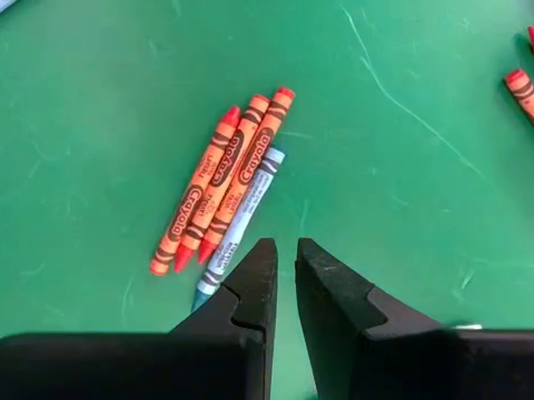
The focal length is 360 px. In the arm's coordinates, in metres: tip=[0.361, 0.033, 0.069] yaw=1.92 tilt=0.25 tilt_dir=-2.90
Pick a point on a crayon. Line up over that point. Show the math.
Crayon: pixel (518, 82)
Spot straight below the gripper: (276, 216)
Gap right in the image: about 0.121 m
Gap up in the image: about 0.067 m
Image right, in the arm's axes = (cos(yaw), sin(yaw)) = (cos(1.92), sin(1.92)) = (-0.342, 0.940)
Image up, in the arm's axes = (-sin(yaw), cos(yaw)) = (-0.940, -0.342)
Move = gap right * image right + gap up * image up = 0.121 * (-0.342, 0.940) + 0.067 * (-0.940, -0.342) = (-0.104, 0.091) m
Goal = tip + move = (0.361, 0.033) + (-0.104, 0.091) = (0.257, 0.124) m
Length of the move = sqrt((-0.104)^2 + 0.091^2) = 0.138 m
Lined up before moving (within 0.02 m)? 0.138 >= 0.02, so no
